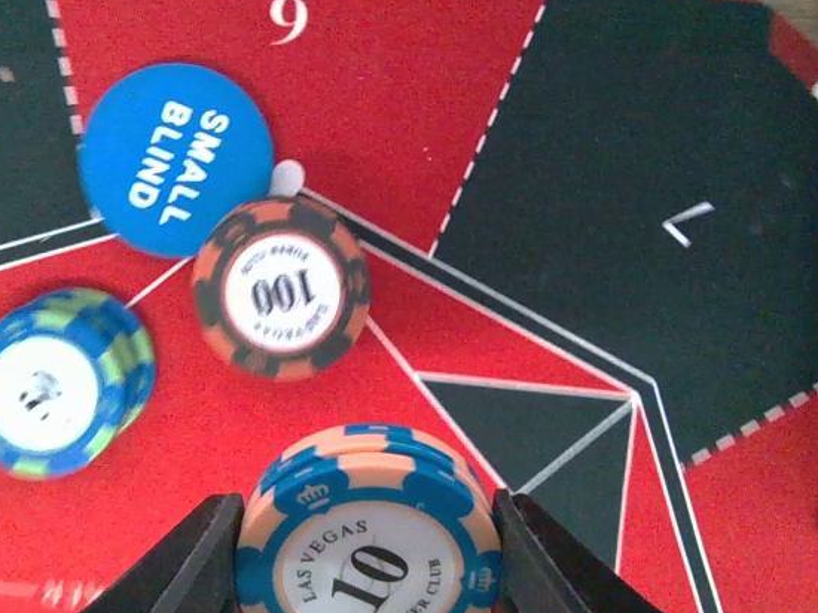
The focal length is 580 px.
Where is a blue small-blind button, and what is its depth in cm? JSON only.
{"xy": [174, 158], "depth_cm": 14.5}
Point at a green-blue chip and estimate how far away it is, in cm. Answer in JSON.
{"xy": [55, 380], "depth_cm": 13.8}
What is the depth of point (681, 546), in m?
0.153
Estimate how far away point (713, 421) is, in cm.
15.3
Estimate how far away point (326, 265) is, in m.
0.131
